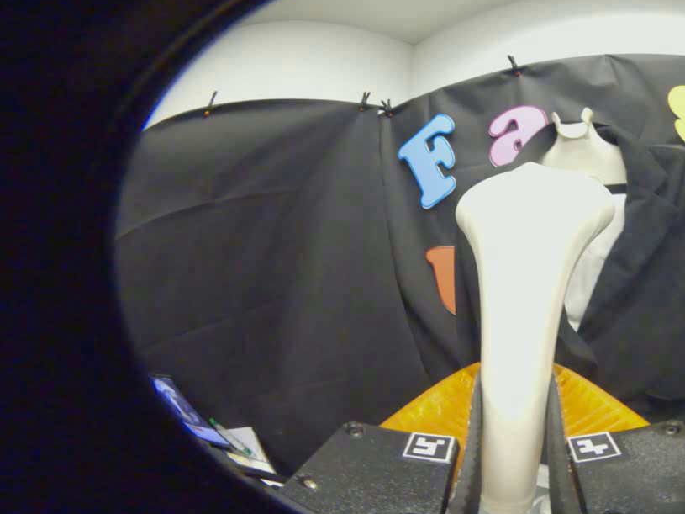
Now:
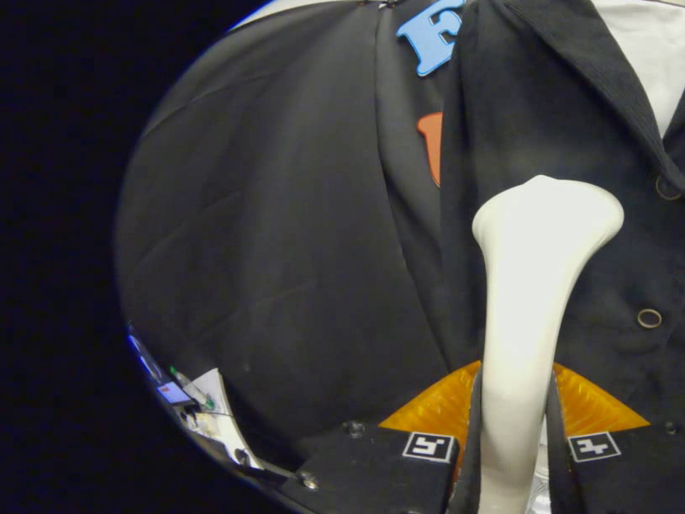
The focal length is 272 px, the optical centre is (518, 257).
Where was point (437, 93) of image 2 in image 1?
[439, 226]
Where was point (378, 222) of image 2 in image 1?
[399, 334]
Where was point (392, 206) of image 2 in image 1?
[410, 320]
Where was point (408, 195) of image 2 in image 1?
[424, 314]
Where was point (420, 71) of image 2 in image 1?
[424, 204]
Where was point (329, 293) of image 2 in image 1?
[359, 388]
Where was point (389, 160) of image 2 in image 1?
[405, 283]
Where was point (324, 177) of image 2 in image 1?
[352, 296]
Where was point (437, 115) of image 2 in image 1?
[442, 251]
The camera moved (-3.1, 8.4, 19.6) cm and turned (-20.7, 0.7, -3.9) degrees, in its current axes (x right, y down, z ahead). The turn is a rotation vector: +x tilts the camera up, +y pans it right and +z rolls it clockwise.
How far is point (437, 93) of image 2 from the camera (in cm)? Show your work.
Match in image 1: (439, 226)
Lens distortion: too large to triangulate
Depth ≈ 57.2 cm
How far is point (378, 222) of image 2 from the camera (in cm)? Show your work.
Match in image 1: (399, 334)
Lens distortion: too large to triangulate
Depth ≈ 77.0 cm
